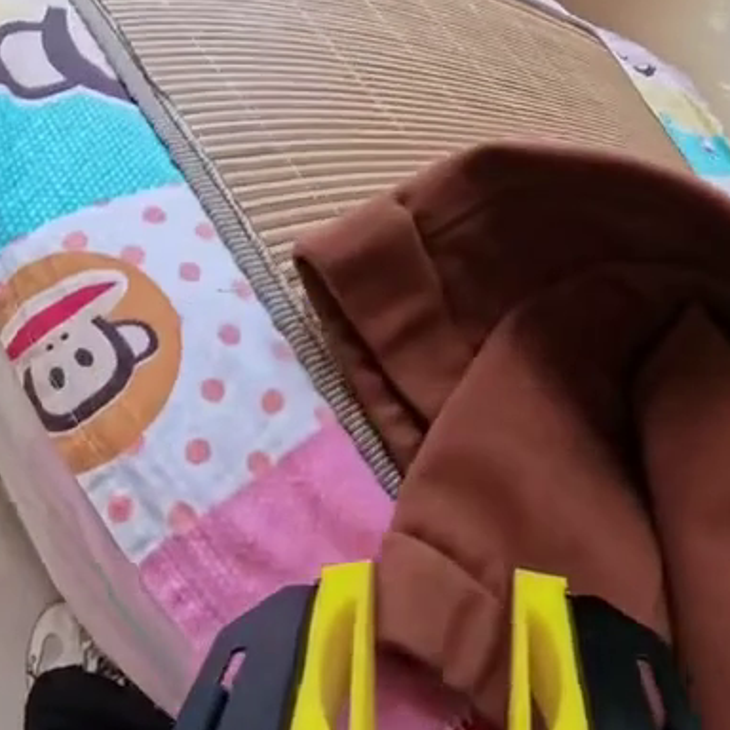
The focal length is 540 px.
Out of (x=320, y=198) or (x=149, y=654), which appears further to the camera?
(x=320, y=198)

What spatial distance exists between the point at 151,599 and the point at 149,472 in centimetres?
4.1

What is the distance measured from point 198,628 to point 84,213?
0.157m

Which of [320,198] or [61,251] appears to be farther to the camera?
[320,198]

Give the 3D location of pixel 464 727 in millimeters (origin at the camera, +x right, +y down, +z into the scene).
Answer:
(35, 133, 166)

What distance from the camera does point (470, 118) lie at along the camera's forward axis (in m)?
0.400

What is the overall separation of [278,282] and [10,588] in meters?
0.676

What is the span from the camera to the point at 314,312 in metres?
0.227

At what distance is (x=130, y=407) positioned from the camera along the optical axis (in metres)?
0.174

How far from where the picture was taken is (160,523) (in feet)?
0.544

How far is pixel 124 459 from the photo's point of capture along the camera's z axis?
169 mm

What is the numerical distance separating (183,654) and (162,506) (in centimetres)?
5.0

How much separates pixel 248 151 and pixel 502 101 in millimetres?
293

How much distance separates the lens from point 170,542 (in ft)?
0.541

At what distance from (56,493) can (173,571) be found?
5.6 centimetres

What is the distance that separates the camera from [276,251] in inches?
9.13

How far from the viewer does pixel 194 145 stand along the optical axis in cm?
23.9

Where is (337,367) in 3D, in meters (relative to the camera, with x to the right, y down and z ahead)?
(-0.011, 0.001, 0.221)

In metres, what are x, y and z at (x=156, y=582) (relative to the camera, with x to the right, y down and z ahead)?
(-0.070, 0.065, 0.161)

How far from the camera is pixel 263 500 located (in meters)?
0.179
